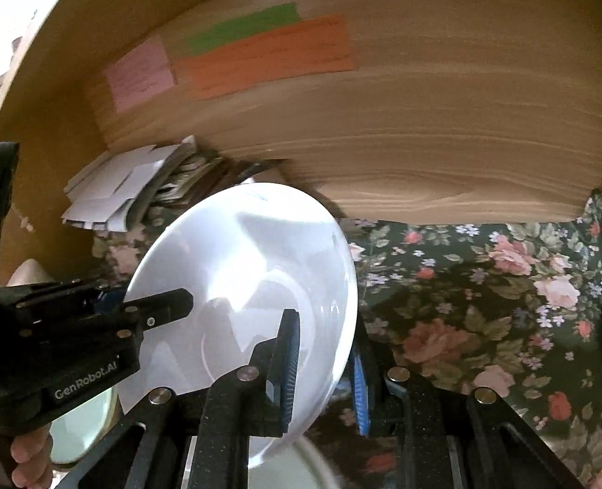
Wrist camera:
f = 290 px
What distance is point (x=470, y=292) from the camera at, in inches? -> 10.0 in.
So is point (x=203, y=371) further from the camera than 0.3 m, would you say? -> No.
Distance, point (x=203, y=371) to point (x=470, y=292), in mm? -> 253 mm.
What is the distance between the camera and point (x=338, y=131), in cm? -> 31.2 cm.
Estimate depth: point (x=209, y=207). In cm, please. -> 16.5 cm.
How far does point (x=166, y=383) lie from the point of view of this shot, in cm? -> 14.4 cm.
